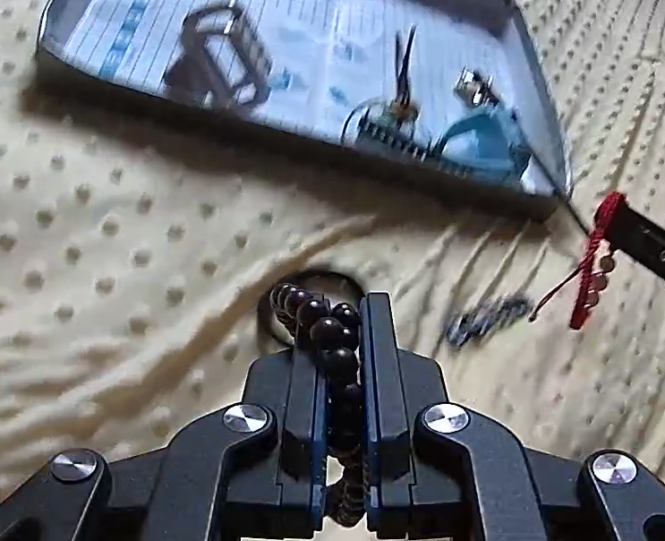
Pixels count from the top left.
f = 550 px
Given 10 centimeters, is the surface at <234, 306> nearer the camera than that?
no
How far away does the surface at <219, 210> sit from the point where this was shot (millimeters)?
about 266 millimeters
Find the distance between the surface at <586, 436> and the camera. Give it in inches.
about 10.0 inches
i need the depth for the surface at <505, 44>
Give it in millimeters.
about 455 millimeters
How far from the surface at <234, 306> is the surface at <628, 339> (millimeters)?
about 234 millimeters
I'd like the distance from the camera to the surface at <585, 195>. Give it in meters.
about 0.376 meters
